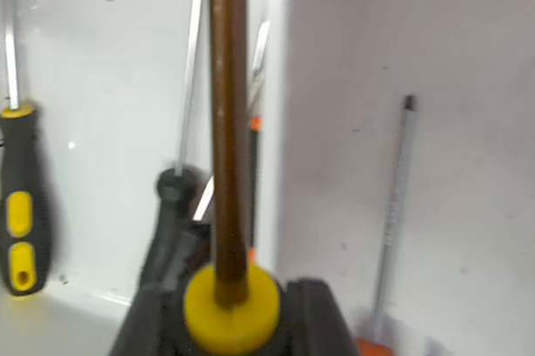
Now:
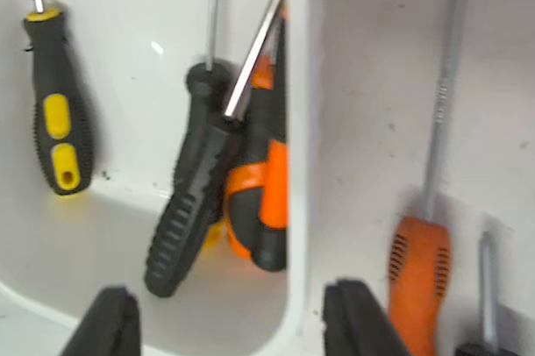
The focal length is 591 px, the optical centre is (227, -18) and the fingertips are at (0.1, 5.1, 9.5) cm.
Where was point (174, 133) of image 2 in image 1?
[141, 237]
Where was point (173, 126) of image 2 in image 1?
[140, 230]
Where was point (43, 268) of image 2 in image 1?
out of view
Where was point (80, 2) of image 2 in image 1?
[53, 102]
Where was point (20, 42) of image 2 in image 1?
out of view
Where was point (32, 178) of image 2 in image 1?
out of view
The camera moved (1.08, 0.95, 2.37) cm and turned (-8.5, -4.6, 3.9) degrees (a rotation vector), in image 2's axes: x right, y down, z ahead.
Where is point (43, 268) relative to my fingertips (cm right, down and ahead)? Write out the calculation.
Same point in image 1: out of view, so can't triangulate
Estimated depth ~ 24.9 cm
Right of the camera ~ -7.8 cm
Down from the camera ~ 11.3 cm
Offset = (right, down, depth) - fingertips = (-7.8, 11.3, 24.9) - (0.1, 5.1, 9.5) = (-7.9, 6.2, 15.4) cm
Between the fingers? no
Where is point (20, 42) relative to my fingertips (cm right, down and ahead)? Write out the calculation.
Same point in image 1: out of view, so can't triangulate
Estimated depth ~ 27.1 cm
Right of the camera ~ -9.5 cm
Down from the camera ~ 2.6 cm
Offset = (right, down, depth) - fingertips = (-9.5, 2.6, 27.1) - (0.1, 5.1, 9.5) = (-9.6, -2.5, 17.6) cm
Between the fingers? no
